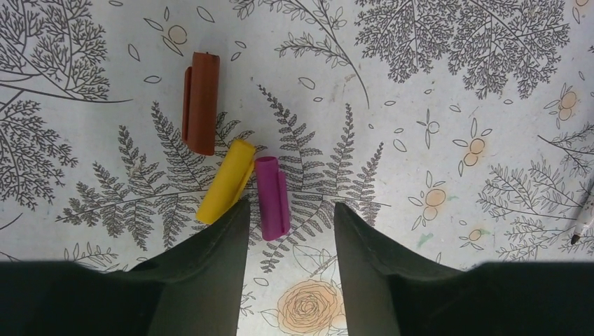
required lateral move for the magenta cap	left
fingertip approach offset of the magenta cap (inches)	0.2
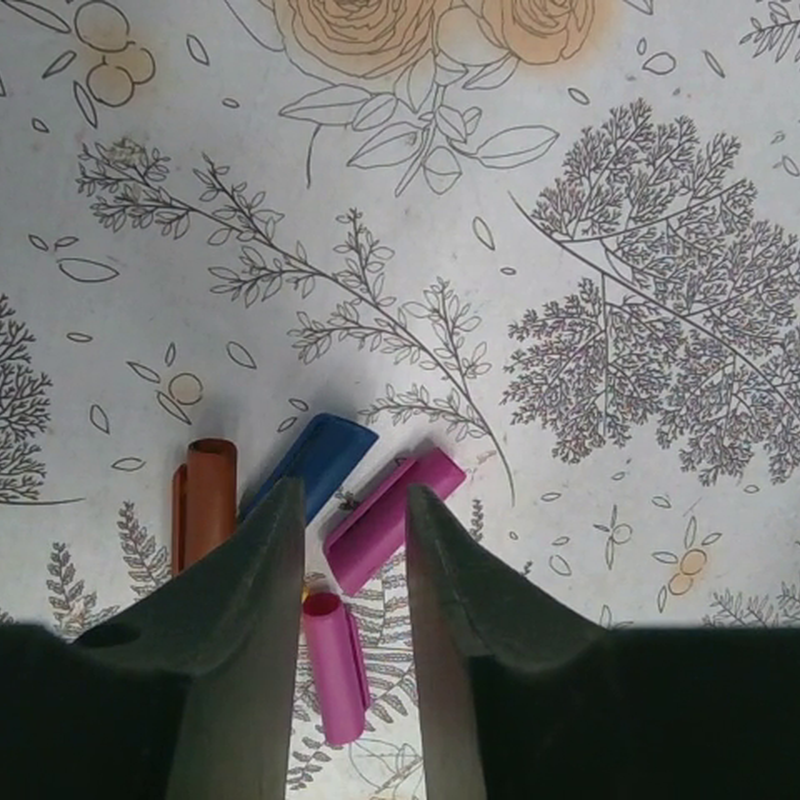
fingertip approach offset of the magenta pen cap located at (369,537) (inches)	0.2
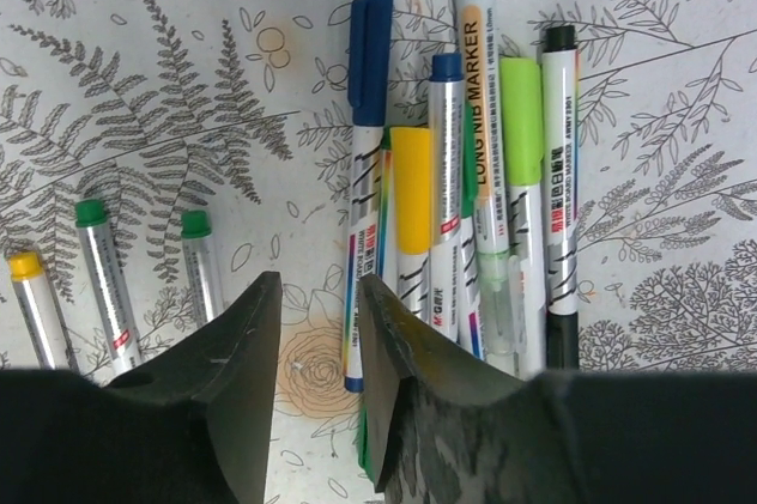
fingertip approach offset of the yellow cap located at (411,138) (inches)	1.6
